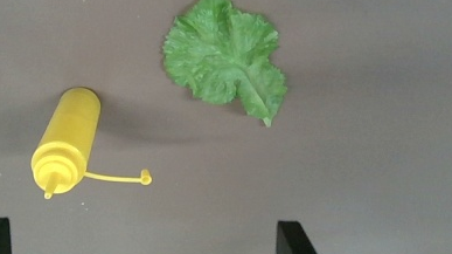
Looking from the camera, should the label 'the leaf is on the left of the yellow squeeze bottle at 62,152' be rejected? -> yes
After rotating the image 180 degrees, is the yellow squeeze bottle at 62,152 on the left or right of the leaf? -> right
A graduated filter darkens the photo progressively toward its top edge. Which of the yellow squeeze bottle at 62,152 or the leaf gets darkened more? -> the leaf
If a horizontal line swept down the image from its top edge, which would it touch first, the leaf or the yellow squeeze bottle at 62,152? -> the leaf
